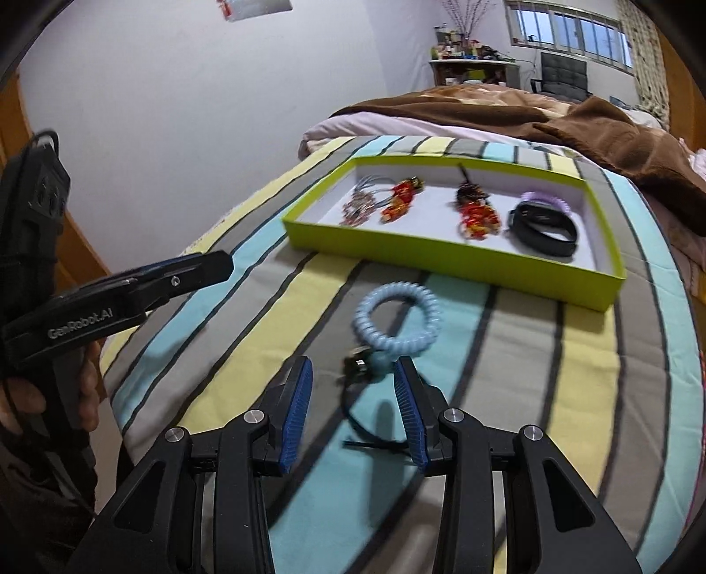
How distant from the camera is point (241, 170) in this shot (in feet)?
3.91

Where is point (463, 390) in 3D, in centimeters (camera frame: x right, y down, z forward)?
(6.0, 5.0, 13.0)

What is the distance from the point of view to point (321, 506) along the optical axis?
4.03 inches

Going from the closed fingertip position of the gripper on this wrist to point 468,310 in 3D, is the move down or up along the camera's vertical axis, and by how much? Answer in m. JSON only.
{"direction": "up", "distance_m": 0.028}

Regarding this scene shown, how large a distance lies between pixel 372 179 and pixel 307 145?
55.2cm

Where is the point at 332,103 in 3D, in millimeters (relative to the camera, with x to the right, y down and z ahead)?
(-113, -1173, 1341)

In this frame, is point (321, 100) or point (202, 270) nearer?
point (202, 270)

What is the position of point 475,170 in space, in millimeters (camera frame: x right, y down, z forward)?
(133, -135, 247)

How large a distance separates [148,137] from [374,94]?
1459 millimetres

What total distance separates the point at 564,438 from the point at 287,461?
133 mm

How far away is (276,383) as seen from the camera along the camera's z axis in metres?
0.16

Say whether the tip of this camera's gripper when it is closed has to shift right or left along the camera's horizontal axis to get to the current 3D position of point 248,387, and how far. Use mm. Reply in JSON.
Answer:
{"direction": "left", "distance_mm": 68}

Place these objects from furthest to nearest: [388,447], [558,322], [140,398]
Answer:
[140,398], [558,322], [388,447]

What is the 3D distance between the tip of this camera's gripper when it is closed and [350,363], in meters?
0.02

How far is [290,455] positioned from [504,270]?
157mm

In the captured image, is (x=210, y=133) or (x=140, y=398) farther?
(x=210, y=133)

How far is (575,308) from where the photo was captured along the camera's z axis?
13.8cm

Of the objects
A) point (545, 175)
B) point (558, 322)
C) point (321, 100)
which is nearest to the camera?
point (558, 322)

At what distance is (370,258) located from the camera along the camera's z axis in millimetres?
214

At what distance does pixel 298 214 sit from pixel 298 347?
0.454ft

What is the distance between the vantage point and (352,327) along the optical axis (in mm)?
178

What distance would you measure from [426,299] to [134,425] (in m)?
0.25

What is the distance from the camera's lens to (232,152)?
1111 mm

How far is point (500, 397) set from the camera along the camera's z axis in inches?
4.75

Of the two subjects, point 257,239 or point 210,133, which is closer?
point 257,239

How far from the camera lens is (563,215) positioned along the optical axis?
177mm

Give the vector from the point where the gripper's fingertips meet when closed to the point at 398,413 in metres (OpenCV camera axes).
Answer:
(0.024, 0.024, 0.001)
